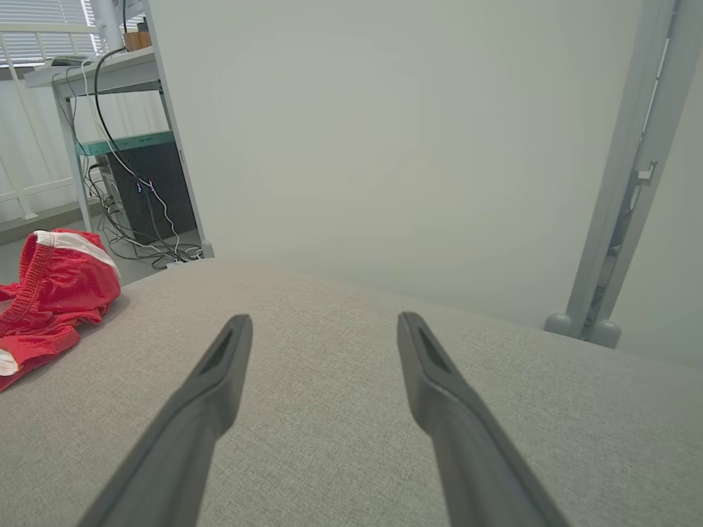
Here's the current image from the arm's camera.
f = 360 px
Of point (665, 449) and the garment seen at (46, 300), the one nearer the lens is point (665, 449).
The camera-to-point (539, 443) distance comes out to 25.6 cm.
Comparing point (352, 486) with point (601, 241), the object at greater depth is point (601, 241).
